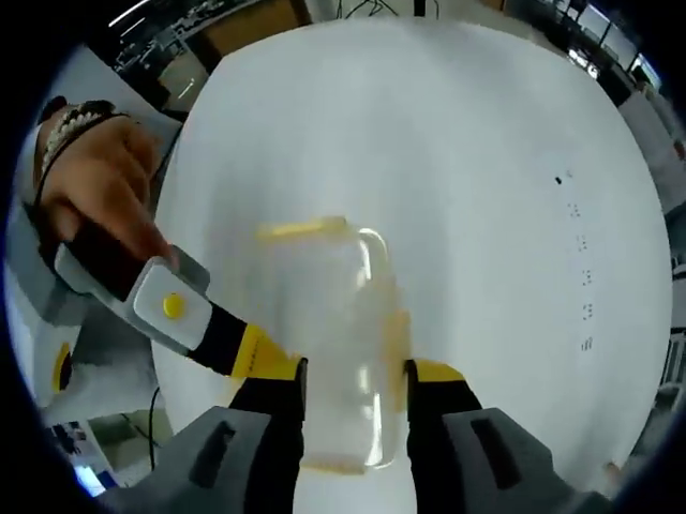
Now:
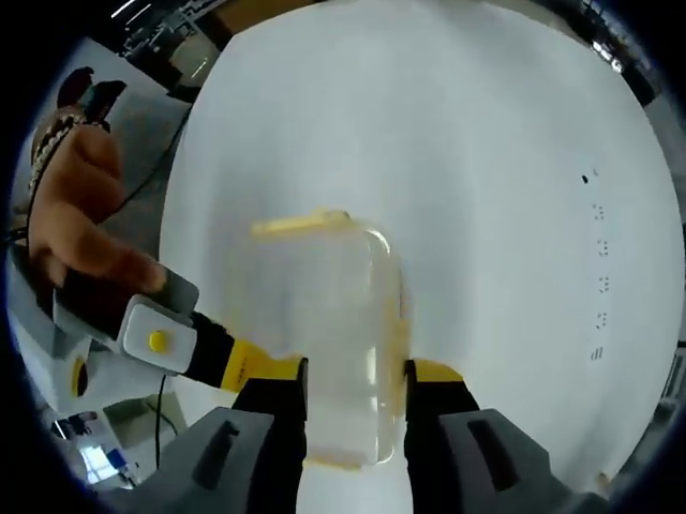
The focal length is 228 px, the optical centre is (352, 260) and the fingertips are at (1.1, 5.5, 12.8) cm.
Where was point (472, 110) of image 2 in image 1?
[452, 125]
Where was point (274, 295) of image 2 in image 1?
[275, 295]
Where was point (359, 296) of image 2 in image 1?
[359, 297]
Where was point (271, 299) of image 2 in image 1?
[269, 303]
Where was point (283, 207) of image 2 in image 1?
[277, 214]
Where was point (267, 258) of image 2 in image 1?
[267, 260]
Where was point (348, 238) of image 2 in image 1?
[346, 242]
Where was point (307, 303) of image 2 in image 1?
[306, 306]
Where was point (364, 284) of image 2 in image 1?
[364, 286]
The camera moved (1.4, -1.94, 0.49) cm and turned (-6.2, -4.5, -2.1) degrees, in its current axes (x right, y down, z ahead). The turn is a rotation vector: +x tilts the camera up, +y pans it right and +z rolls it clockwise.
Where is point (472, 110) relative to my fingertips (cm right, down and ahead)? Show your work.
Same point in image 1: (452, 125)
Lens distortion: too large to triangulate
Depth ≈ 17.7 cm
Right of the camera ≈ 12.6 cm
Down from the camera ≈ -15.9 cm
From the fingertips = (right, down, depth) − fingertips = (12.6, -15.9, 17.7) − (1.1, 5.5, 12.8) = (11.5, -21.4, 4.9) cm
If I closed now, would that point be between the fingertips? no
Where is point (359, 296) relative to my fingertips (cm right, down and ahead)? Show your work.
Same point in image 1: (359, 297)
Lens distortion: small
Without the rotation = (359, 297) rotated by (6.2, 4.5, 2.1) degrees = (376, 273)
Shift in y = 273 − 296 = -23 px
Pixels from centre = 273 − 260 = 13 px
Depth = (focal length × move down − pixels from centre × move ahead) / shift = (228 × (-1.94) − 13 × 0.49) / (-23) = (-442.32 − 6.37) / (-23) = -448.69 / (-23) = 19.5 cm
Right of the camera = (x − centre x) × depth / focal length = (359 − 352) × 19.5 / 228 = 0.6 cm
Down from the camera = (y − centre y) × depth / focal length = (296 − 260) × 19.5 / 228 = 3.1 cm
From the fingertips = (right, down, depth) − fingertips = (0.6, 3.1, 19.5) − (1.1, 5.5, 12.8) = (-0.5, -2.4, 6.7) cm
If I closed now, would that point be between the fingertips? no
